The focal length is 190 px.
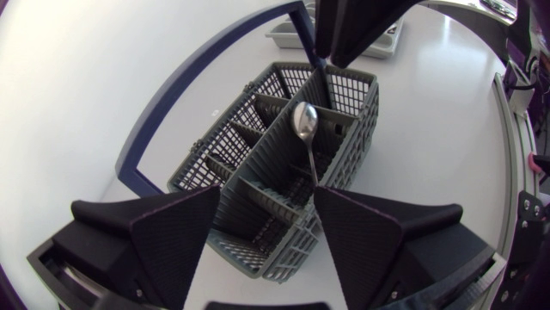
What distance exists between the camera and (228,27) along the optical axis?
0.391 feet

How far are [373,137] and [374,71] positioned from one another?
0.171 meters

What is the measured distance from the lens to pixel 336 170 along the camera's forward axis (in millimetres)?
144

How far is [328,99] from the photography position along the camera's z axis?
0.802ft

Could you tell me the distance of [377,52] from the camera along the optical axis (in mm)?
333

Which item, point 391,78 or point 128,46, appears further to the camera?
point 128,46

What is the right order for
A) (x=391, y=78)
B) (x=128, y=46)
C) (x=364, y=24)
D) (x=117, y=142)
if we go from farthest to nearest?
(x=117, y=142) → (x=128, y=46) → (x=391, y=78) → (x=364, y=24)

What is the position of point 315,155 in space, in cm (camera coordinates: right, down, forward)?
(6.6, 2.0, 25.6)

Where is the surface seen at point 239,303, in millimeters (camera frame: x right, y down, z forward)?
(-37, 215, 189)

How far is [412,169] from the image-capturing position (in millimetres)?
210

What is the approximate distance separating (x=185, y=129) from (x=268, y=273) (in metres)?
0.431

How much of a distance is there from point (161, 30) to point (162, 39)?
0.104 ft

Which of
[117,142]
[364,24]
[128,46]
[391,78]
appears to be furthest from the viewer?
[117,142]

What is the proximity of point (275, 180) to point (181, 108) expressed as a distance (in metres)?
0.453

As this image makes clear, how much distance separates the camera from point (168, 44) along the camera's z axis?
548 millimetres

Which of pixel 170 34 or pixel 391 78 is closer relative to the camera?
pixel 391 78

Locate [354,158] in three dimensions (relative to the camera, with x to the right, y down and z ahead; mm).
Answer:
(89, 18, 184)

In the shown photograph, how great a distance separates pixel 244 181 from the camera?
0.174 m

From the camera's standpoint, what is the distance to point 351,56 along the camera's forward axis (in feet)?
0.345

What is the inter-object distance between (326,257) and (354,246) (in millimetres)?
167

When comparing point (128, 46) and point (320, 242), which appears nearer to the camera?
point (320, 242)

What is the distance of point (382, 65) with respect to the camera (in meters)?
0.342

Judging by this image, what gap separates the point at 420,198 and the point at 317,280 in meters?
0.164
